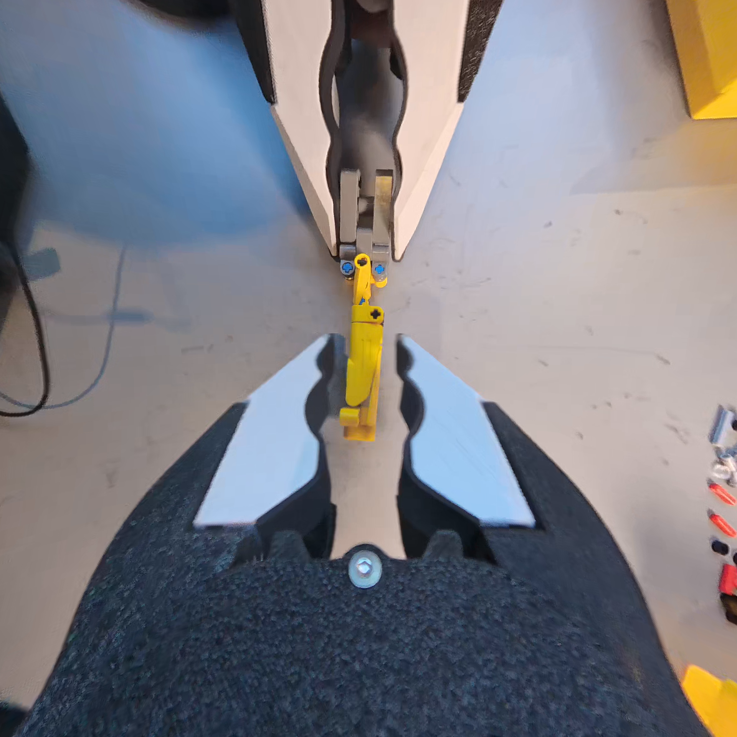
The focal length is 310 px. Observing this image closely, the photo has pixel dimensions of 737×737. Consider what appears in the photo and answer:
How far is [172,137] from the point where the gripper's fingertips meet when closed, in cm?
14.9

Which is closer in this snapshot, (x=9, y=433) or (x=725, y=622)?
(x=9, y=433)

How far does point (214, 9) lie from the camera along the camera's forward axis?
0.169 meters

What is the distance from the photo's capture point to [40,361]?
14.6 cm

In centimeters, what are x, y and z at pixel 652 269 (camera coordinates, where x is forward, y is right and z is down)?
(19.8, 18.2, -6.4)

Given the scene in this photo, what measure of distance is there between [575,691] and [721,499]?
248mm

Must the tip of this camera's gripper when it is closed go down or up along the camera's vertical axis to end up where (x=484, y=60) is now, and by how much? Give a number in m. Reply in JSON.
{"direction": "up", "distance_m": 0.178}

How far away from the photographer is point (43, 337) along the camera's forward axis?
0.147 metres

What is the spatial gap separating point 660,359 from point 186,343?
277 millimetres

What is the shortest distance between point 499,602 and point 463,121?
236mm

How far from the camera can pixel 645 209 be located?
7.91 inches

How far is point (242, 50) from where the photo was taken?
172mm

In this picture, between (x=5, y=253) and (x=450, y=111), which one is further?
(x=5, y=253)

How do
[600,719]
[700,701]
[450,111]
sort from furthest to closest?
[700,701] > [450,111] > [600,719]

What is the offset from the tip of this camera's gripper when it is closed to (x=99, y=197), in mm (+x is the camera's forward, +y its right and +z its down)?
(3, -135, -71)

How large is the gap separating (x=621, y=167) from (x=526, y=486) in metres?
0.242

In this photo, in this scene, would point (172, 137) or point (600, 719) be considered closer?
point (600, 719)

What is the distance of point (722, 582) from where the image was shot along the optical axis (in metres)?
0.184

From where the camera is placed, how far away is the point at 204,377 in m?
0.156

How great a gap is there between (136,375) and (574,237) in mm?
260

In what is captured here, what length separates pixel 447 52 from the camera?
107mm

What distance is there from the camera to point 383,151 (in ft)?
0.588

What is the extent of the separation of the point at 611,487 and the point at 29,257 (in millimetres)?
332

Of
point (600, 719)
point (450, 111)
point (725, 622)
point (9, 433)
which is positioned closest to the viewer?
point (600, 719)

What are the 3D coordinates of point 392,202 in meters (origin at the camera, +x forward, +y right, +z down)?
(0.139, 0.011, -0.075)

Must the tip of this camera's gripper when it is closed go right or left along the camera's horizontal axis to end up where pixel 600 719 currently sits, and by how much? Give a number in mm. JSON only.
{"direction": "right", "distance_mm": 28}

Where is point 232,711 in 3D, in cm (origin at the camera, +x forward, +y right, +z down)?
(3.8, -1.7, 4.2)
